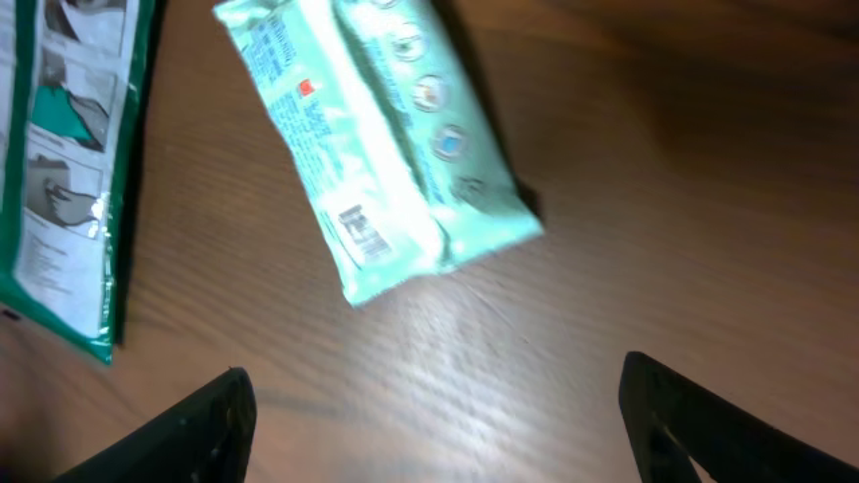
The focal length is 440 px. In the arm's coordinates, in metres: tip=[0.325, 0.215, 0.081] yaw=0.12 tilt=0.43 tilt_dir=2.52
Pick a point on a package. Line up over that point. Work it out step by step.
Package: at (353, 65)
Going straight down, the gripper lands at: (495, 294)
Gap right in the image: about -0.047 m
Gap up in the image: about 0.087 m
Image right, in the arm's axes = (cos(yaw), sin(yaw)) = (cos(0.12), sin(0.12)) = (0.993, 0.120)
Image up, in the arm's axes = (-sin(yaw), cos(yaw)) = (-0.120, 0.993)
Move = gap right * image right + gap up * image up = -0.047 * (0.993, 0.120) + 0.087 * (-0.120, 0.993) = (-0.057, 0.081) m
Goal = tip + move = (0.325, 0.215) + (-0.057, 0.081) = (0.268, 0.296) m
Distance to move = sqrt((-0.057)^2 + 0.081^2) = 0.099 m
Already lined up (within 0.02 m)? 0.099 >= 0.02, so no
